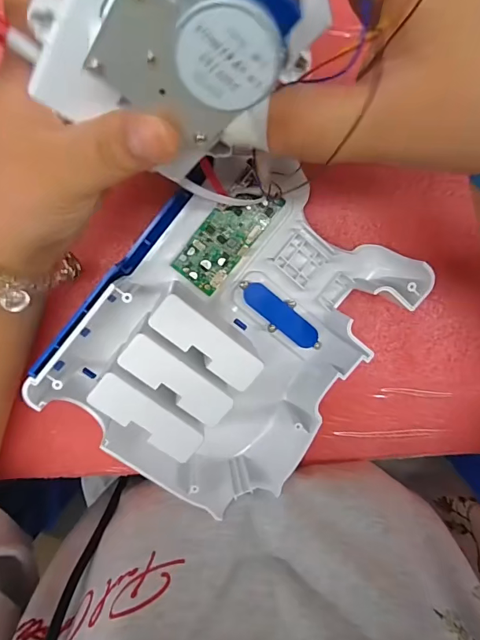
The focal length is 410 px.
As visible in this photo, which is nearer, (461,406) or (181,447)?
(181,447)

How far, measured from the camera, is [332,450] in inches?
10.32

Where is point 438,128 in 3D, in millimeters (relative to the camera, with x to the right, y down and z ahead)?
(58, -56, 119)

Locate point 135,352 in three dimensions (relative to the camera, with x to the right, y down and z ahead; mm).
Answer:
(-49, 15, 190)

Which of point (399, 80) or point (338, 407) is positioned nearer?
point (399, 80)

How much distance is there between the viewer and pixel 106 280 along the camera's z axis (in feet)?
0.643

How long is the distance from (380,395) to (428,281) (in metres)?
0.082

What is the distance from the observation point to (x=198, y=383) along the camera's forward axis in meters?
0.199

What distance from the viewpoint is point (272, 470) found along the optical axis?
241 mm

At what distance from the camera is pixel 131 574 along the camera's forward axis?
0.203 m

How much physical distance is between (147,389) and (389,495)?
15.1 centimetres

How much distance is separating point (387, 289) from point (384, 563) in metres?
0.136

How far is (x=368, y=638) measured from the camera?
0.174m

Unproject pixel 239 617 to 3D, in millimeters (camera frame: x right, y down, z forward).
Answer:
(0, 145, 193)

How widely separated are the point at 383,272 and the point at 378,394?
0.079m

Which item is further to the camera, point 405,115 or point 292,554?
point 292,554

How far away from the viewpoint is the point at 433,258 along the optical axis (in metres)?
0.248

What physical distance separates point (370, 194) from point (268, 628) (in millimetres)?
242

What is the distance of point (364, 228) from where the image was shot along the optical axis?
0.823 feet

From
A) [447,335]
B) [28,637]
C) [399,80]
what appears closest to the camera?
[399,80]

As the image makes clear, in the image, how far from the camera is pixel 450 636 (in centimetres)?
16.3

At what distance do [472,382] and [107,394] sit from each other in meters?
0.221

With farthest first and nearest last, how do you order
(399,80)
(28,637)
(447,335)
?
(447,335)
(28,637)
(399,80)
